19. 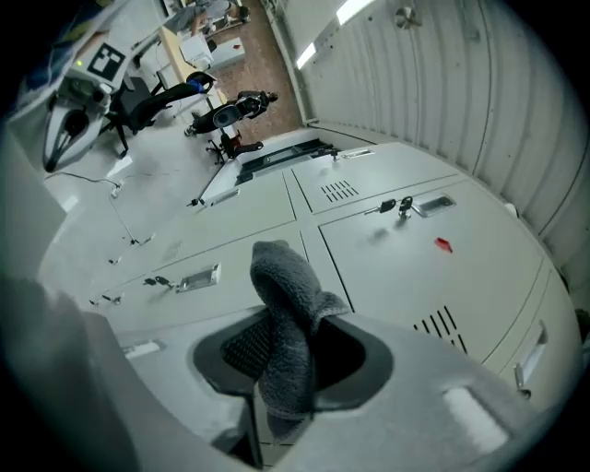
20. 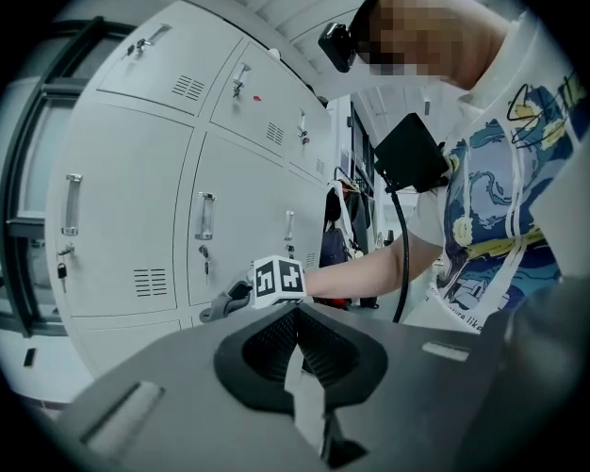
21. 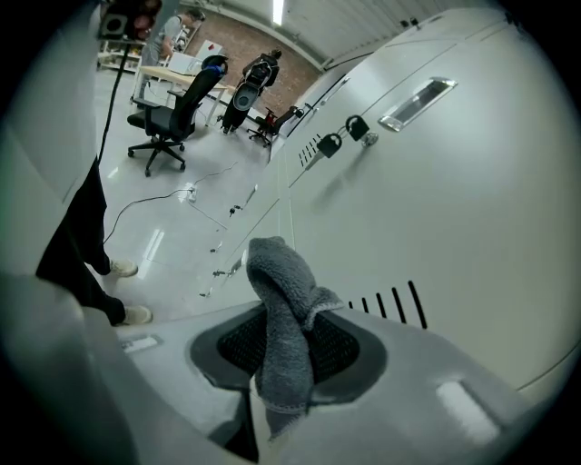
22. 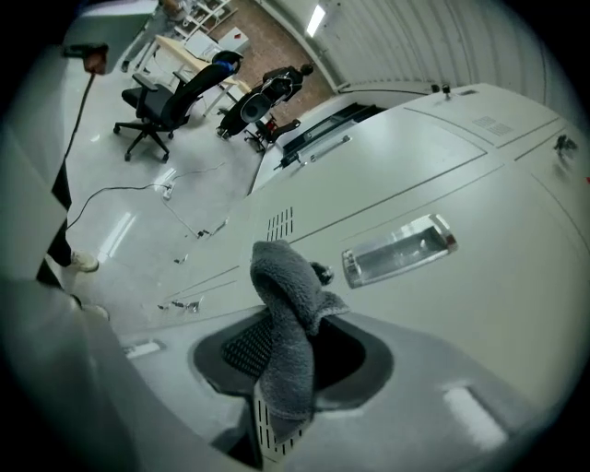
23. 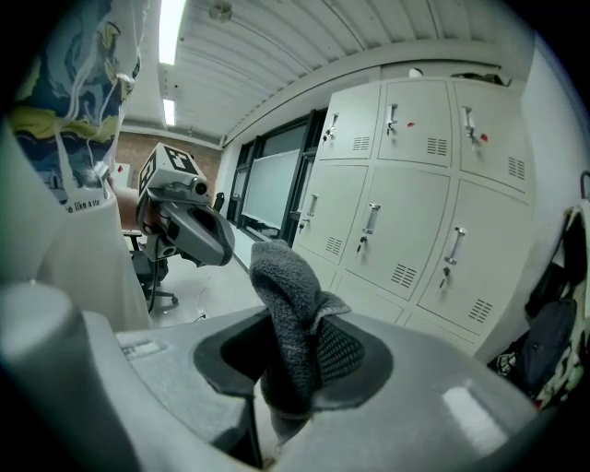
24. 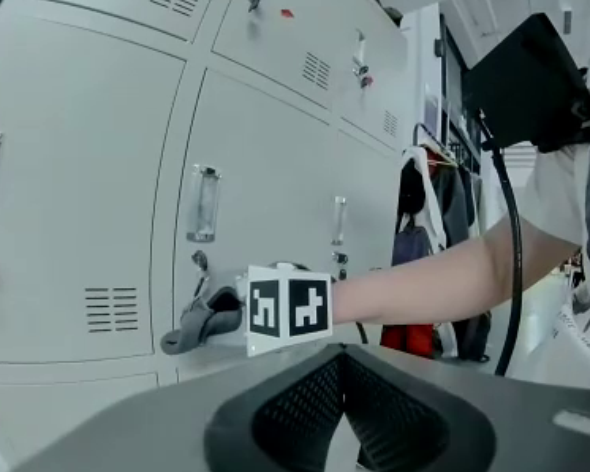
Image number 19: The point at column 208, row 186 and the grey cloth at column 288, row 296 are 2.73 metres apart.
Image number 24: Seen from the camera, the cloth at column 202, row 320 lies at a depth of 0.30 metres.
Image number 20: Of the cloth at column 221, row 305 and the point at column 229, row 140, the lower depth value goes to the cloth at column 221, row 305.
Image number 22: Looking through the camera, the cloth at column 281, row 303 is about 0.09 metres away.
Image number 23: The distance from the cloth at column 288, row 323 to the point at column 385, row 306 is 0.50 metres.
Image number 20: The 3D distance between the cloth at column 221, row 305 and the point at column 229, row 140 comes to 0.39 metres.
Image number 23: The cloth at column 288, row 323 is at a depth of 0.08 metres.
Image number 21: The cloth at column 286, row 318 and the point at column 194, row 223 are 1.25 metres apart.
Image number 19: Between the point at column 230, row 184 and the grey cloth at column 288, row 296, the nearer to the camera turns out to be the grey cloth at column 288, row 296.
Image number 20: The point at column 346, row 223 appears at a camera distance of 1.17 metres.
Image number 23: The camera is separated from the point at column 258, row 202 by 2.81 metres.
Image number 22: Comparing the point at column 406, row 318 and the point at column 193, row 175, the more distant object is the point at column 193, row 175.
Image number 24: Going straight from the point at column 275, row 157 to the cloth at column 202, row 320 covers 0.28 metres.
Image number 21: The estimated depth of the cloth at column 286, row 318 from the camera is 0.08 metres.
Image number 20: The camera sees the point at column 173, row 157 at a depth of 0.22 metres.
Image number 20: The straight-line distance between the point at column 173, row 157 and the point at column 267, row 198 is 0.27 metres.
